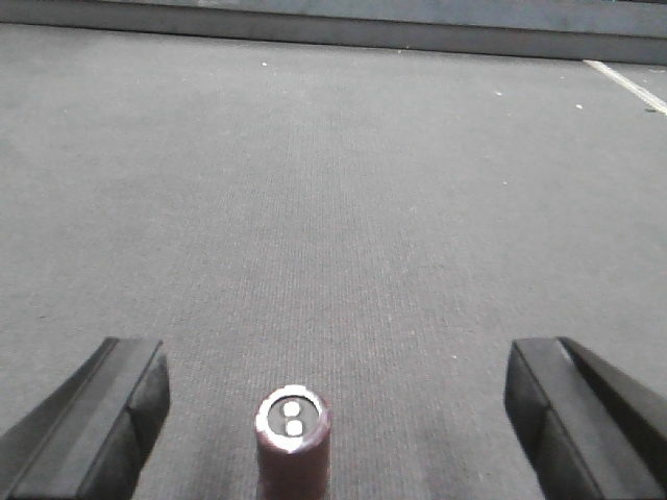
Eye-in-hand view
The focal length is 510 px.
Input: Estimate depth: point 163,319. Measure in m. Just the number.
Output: 0.298
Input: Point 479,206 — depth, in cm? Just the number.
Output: 42.6
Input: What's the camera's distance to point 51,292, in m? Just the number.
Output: 0.310
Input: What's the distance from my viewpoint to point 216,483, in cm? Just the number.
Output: 22.2
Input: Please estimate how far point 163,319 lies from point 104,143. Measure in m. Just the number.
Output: 0.246
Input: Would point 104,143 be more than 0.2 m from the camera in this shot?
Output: yes
